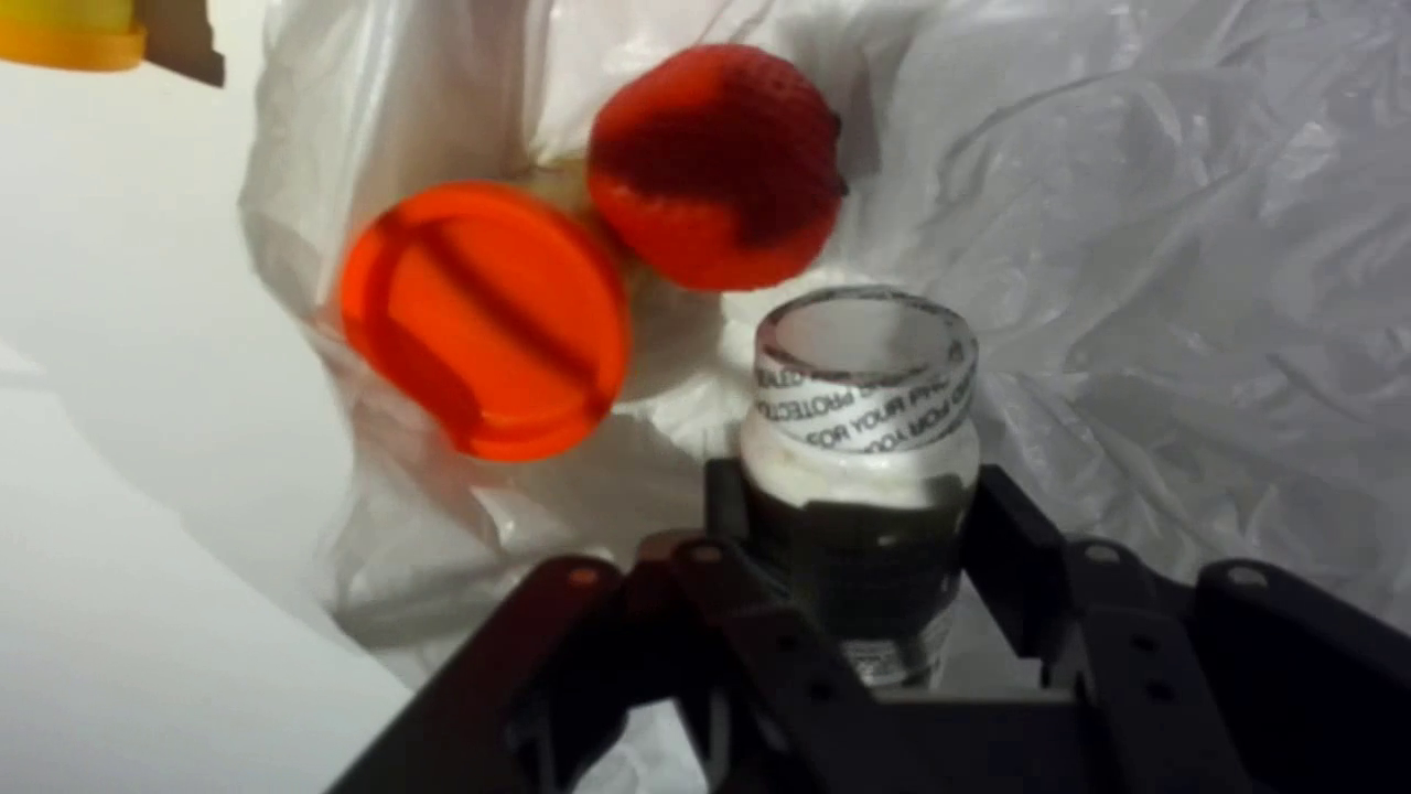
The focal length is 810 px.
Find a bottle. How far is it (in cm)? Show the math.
Location: (860, 442)
Edges: (746, 486), (975, 486)
Span in the image = 975 − 746 = 229 px
Actual span ≈ 4.1 cm
Depth = focal length × actual span ÷ span in the image = 810 × 4.1 ÷ 229 = 14.5 cm
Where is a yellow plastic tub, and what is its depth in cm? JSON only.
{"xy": [66, 34], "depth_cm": 15.3}
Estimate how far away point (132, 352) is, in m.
0.23
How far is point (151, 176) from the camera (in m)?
0.20
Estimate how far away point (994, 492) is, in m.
0.15
